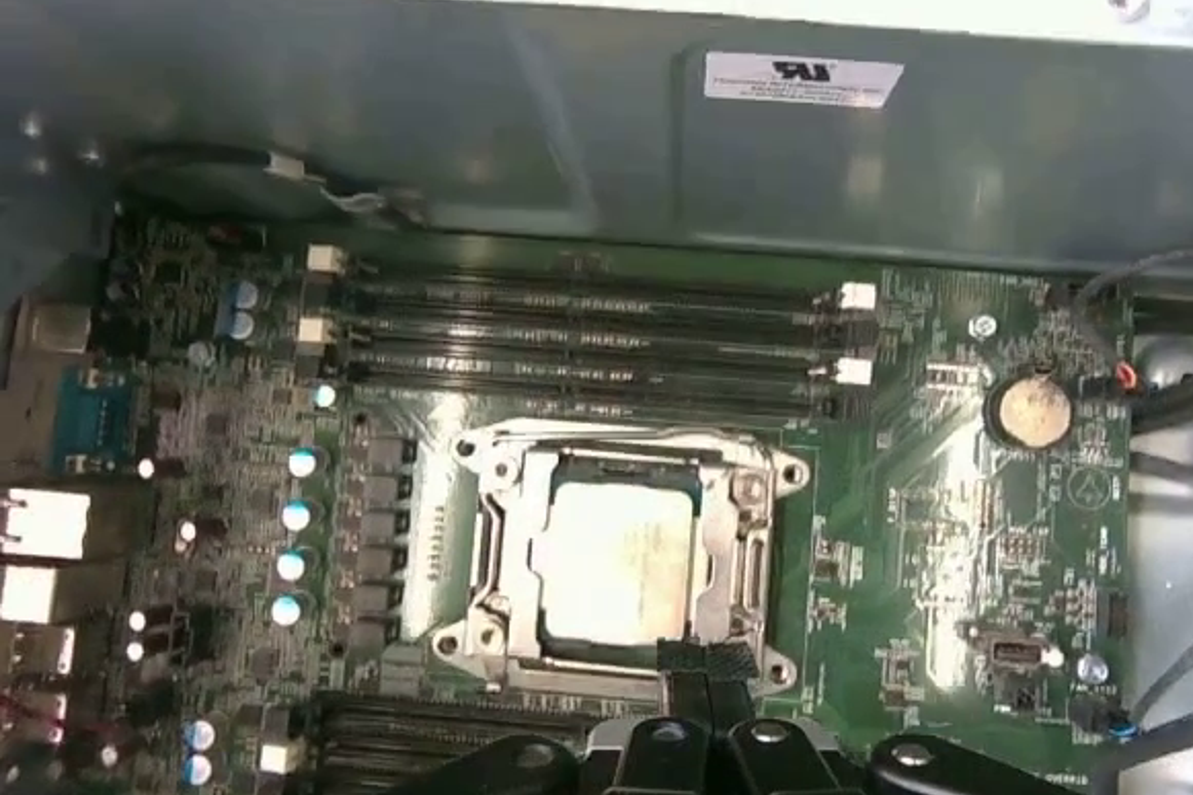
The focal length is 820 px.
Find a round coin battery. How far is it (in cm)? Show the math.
Pixel: (1027, 407)
Endpoints: (987, 399), (1072, 420)
Span in the image = sqrt((1072 - 987)^2 + (420 - 399)^2) = 88 px
Actual span ≈ 2.4 cm
Distance from the camera = focal length * actual span / span in the image = 820 * 2.4 / 88 = 22.4 cm
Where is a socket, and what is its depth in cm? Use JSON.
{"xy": [619, 565], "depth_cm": 22.7}
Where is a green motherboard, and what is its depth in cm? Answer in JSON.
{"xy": [966, 545], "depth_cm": 23.3}
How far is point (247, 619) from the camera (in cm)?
23.6
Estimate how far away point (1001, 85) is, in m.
0.13
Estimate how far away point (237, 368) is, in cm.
24.3
